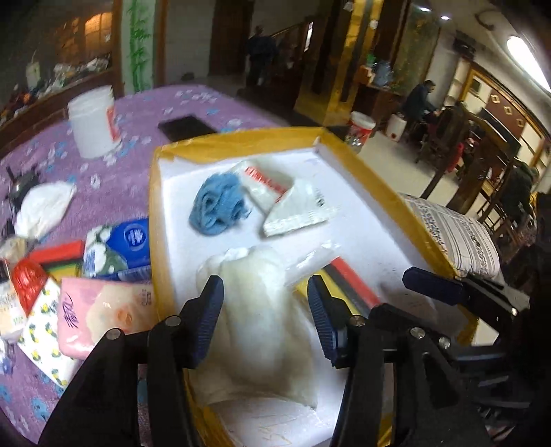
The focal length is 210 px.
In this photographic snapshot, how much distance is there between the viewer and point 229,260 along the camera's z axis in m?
0.151

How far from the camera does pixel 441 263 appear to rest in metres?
0.156

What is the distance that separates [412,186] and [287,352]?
246.0 centimetres

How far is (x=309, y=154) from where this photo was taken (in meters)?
0.302

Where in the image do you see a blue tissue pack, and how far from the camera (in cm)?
(127, 248), 14.8 cm

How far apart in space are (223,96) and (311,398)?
60.9cm

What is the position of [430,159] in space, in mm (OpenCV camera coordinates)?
(2445, -976, 2303)

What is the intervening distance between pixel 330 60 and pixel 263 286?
7.084ft

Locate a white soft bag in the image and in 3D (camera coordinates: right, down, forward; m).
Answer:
[262,320], at (-0.001, 0.059, 0.122)

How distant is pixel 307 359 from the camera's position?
11.4 cm

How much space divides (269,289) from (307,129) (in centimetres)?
23.6

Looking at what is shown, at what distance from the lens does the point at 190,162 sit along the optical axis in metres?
0.242

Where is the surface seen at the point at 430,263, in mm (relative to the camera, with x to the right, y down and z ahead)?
(172, 40, 169)

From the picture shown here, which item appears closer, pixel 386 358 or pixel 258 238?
pixel 386 358

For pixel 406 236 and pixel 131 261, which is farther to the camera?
pixel 406 236

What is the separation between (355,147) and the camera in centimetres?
206.2

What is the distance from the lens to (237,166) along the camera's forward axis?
234 millimetres

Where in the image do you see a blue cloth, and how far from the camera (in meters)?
[220, 206], 0.168 meters

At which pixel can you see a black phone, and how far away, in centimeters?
(186,127), 33.3 centimeters

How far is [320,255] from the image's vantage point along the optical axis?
19.1cm

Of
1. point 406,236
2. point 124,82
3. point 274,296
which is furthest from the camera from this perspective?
point 124,82

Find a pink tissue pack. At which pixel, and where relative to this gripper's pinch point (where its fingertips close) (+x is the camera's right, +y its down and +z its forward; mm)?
(103,309), offset (-104, 20, -30)

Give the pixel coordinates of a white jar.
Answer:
[93,120]
